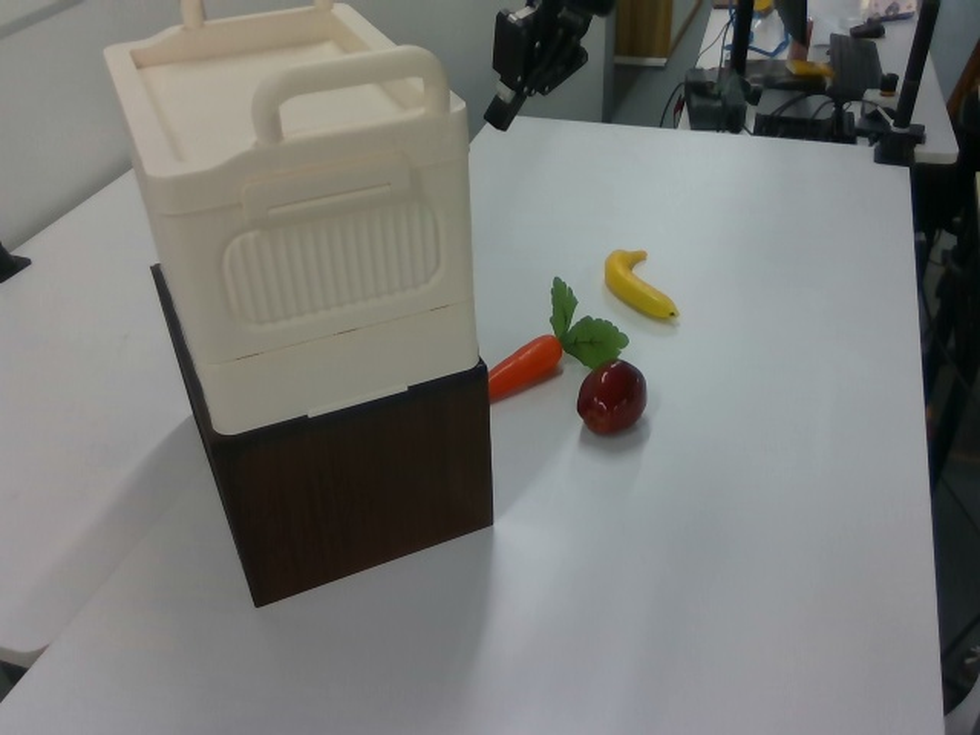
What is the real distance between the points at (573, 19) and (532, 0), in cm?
4.8
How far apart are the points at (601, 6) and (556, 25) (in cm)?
4.1
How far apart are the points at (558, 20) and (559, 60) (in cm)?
4.0
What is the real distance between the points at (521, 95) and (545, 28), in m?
0.068
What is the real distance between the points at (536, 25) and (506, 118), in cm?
9.1
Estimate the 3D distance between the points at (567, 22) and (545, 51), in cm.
3.3
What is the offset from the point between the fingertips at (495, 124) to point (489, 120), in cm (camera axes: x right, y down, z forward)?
-0.6, -0.3, -0.5
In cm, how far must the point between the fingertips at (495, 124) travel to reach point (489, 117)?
0.9
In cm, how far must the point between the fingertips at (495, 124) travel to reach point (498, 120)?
1.4
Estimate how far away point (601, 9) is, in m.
0.790
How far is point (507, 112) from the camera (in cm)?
84.9
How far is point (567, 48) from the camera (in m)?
0.827
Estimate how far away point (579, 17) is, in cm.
82.2
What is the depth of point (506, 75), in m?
0.819
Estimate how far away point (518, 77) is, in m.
0.818
